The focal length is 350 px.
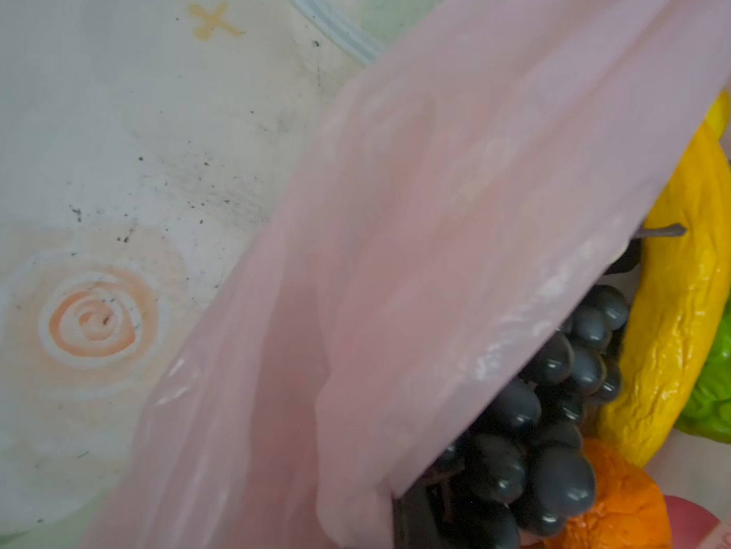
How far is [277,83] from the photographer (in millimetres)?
173

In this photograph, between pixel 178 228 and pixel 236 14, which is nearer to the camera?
pixel 178 228

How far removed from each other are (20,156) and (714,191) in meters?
0.26

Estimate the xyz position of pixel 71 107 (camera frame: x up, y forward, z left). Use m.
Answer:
(0.063, 0.151, 0.117)

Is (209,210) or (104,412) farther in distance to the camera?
(209,210)

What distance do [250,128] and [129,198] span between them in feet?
0.18

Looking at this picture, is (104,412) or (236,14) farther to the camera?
(236,14)

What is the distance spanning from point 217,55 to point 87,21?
5.1cm

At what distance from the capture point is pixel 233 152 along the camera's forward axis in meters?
0.16

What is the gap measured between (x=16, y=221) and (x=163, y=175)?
0.05 m

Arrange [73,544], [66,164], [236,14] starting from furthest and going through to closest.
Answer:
1. [236,14]
2. [66,164]
3. [73,544]

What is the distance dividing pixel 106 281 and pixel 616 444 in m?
0.21

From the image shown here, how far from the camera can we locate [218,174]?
0.517 feet

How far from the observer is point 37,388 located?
0.424 feet

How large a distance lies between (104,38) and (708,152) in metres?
0.25

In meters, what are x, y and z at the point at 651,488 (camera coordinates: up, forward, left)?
(-0.075, 0.124, -0.108)

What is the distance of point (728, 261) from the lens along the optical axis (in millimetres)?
123

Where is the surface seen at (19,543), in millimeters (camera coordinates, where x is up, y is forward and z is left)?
(-79, 120, 108)

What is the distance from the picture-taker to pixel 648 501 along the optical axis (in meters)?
0.12

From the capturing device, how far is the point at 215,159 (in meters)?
0.16

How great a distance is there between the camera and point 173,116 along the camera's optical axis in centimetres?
15.9

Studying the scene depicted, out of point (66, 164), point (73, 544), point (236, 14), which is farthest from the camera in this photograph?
point (236, 14)

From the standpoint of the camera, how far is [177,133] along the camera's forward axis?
0.16 metres
